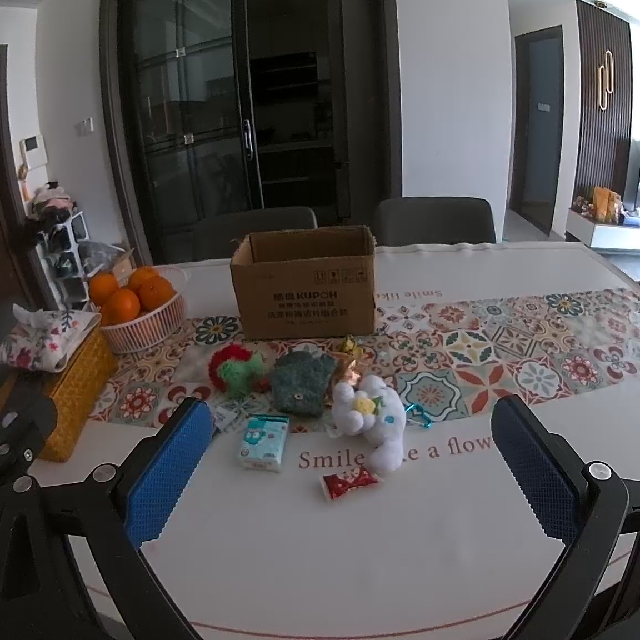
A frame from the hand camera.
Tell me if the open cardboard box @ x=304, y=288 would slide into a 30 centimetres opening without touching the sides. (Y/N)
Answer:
Y.
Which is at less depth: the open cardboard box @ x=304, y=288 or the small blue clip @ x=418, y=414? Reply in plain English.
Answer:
Of the open cardboard box @ x=304, y=288 and the small blue clip @ x=418, y=414, the camera is closer to the small blue clip.
